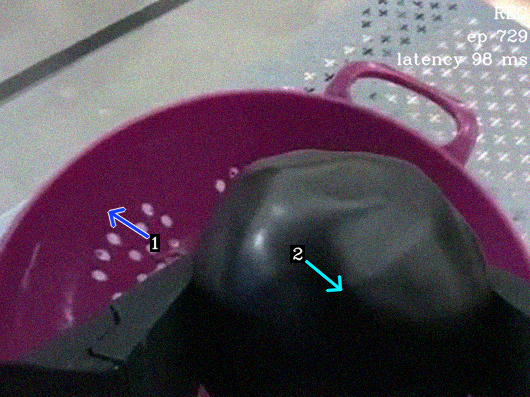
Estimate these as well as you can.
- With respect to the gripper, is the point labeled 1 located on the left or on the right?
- left
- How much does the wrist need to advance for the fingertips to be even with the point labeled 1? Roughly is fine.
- 48 millimetres
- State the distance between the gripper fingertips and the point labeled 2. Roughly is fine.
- 39 millimetres
